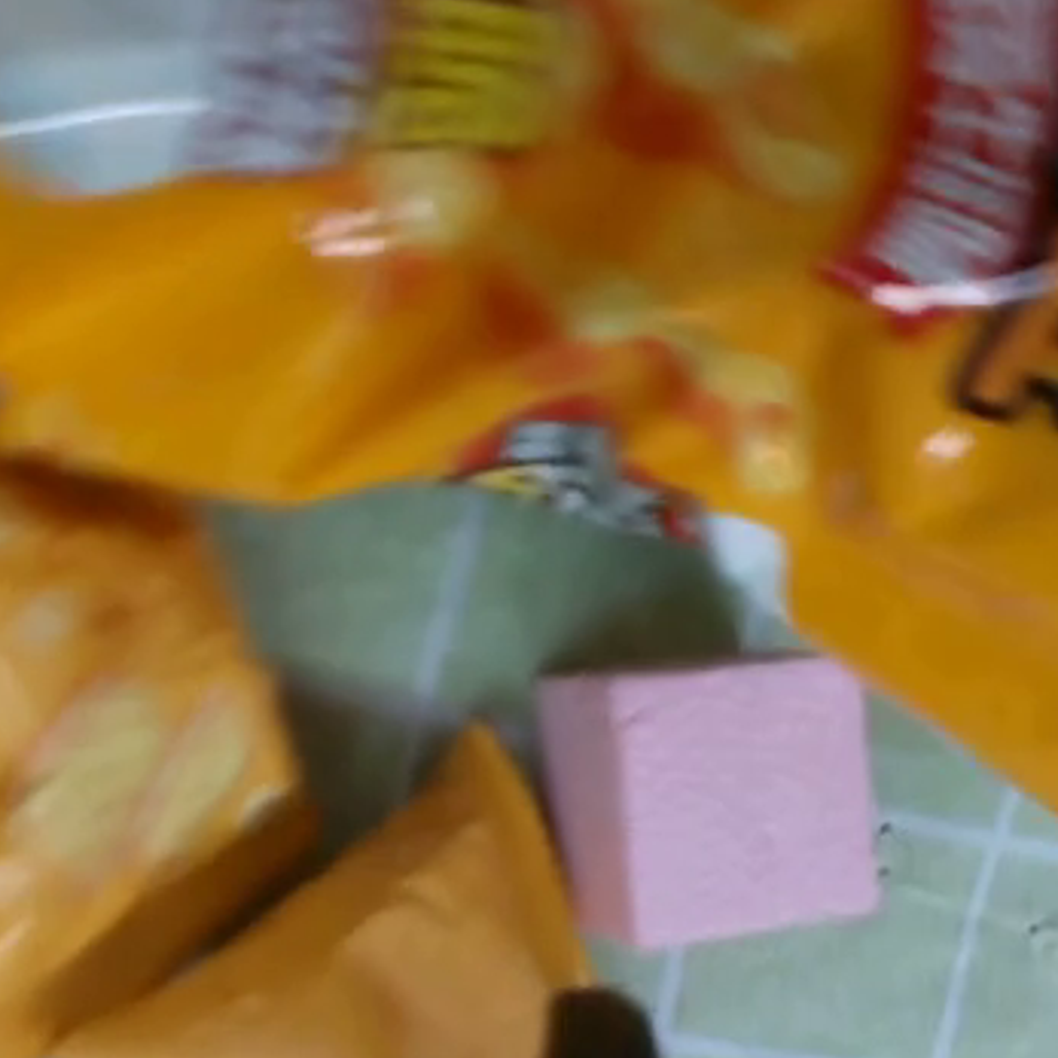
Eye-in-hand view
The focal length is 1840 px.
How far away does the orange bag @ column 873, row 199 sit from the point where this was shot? 19.4 cm
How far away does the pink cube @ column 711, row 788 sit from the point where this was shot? 25.2 cm
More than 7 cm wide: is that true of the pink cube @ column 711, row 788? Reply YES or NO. NO
